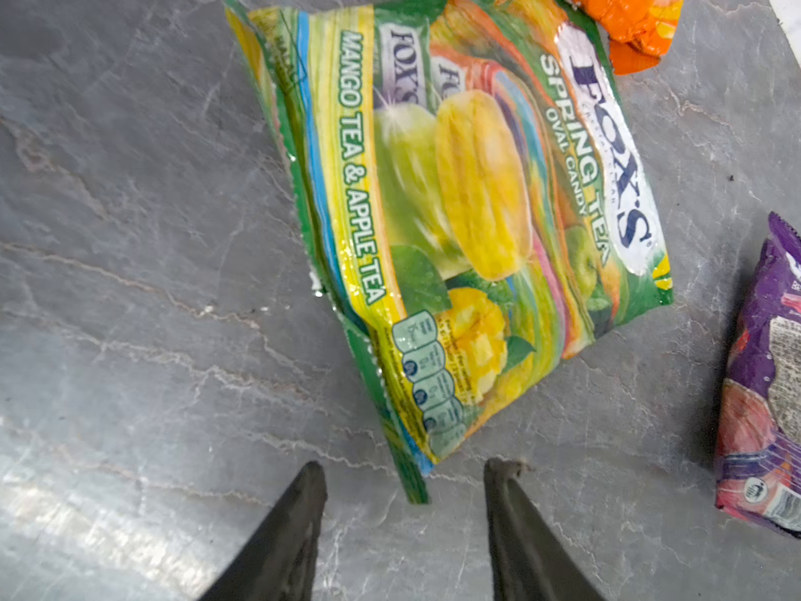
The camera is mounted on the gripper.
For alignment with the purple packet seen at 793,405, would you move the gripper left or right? Right.
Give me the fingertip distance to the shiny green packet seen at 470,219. 7.3 centimetres.
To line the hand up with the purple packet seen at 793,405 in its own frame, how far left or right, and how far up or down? Right: 20.0 centimetres, down: 3.7 centimetres.
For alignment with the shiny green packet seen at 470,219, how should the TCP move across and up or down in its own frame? Right: 2.0 centimetres, up: 6.2 centimetres.
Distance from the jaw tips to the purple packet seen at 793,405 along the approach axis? 6.8 centimetres.
